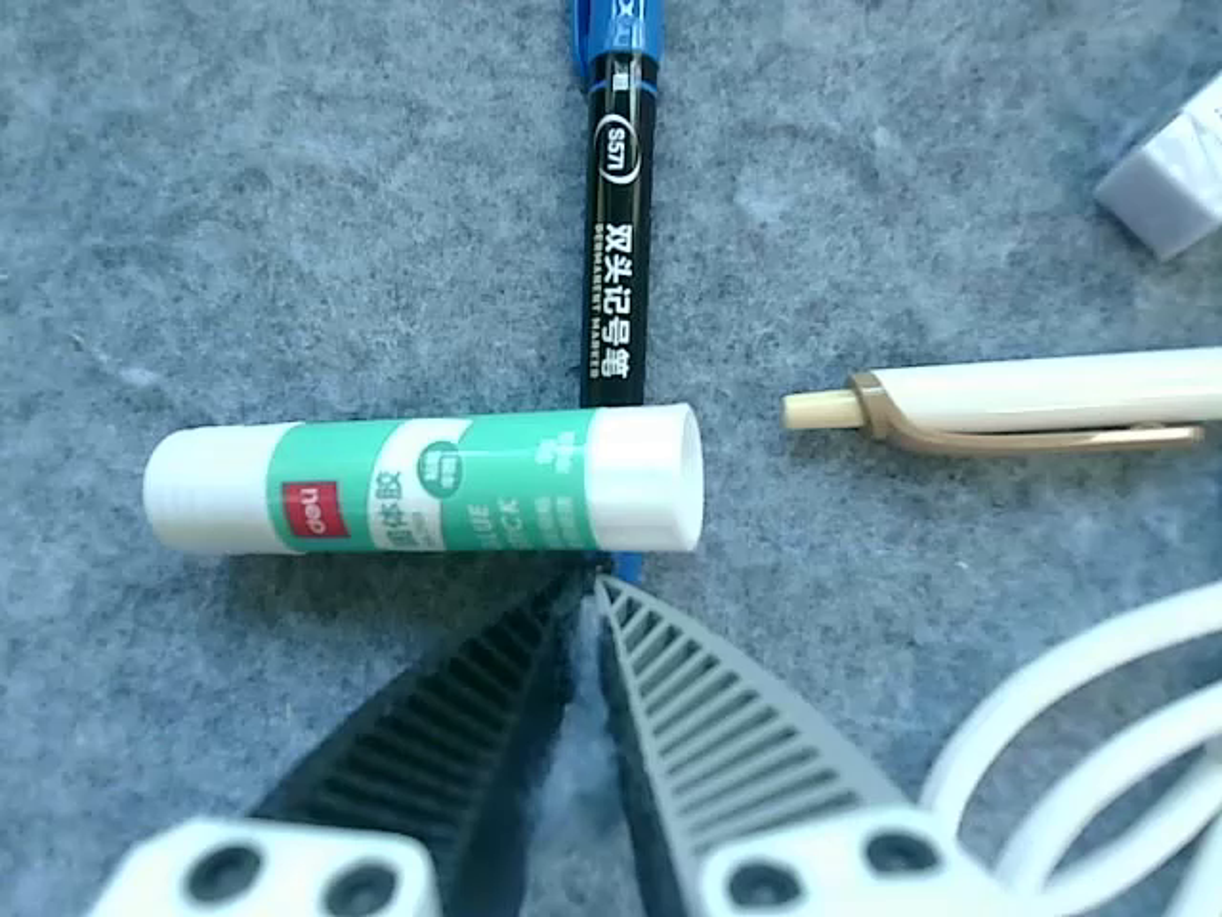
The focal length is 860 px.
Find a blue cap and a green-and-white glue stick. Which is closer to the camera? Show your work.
Blue cap: pixel (613, 33), depth ≈ 13.6 cm
Green-and-white glue stick: pixel (608, 478), depth ≈ 11.3 cm
Depths: 11.3 < 13.6
Closer: green-and-white glue stick
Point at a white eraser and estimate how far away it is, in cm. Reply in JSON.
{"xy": [1165, 190], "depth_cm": 12.9}
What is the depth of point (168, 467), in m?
0.128
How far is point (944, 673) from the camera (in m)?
0.132
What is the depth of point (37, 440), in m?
0.151
